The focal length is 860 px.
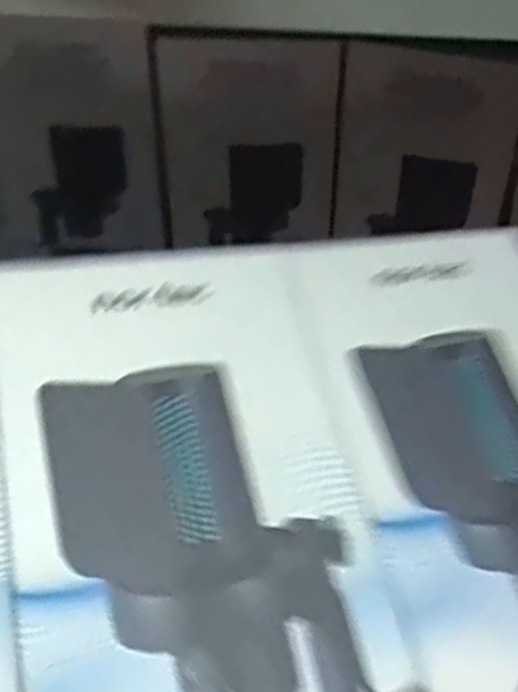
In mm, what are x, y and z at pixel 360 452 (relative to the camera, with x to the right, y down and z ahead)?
(36, 38, 308)

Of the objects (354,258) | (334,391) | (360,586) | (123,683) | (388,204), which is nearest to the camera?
(123,683)

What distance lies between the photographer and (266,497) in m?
0.292

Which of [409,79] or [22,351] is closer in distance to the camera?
[22,351]

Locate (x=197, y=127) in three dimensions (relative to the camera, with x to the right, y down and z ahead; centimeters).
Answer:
(-4.0, -14.4, 55.9)

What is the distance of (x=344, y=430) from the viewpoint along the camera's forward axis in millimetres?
313

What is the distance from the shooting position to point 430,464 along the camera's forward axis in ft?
1.008

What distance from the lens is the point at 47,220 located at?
63.5 centimetres

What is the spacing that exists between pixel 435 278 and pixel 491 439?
2.88 inches

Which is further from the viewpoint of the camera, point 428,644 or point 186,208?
point 186,208

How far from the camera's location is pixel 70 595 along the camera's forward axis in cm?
26.3

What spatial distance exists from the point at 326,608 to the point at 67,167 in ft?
1.366

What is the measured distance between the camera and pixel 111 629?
0.260 meters

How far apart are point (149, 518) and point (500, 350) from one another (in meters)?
0.156

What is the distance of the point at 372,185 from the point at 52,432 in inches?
13.87

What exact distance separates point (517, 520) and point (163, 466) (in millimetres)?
125

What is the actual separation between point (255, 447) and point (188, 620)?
63 millimetres

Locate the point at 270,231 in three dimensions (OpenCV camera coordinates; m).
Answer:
(0.008, -0.082, 0.612)

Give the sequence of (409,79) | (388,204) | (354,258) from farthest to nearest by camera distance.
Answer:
(388,204), (409,79), (354,258)

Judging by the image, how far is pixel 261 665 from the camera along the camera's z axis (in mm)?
260

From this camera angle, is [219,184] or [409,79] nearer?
[409,79]

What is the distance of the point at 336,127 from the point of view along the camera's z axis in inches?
22.04

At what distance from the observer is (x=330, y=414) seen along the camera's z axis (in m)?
0.316
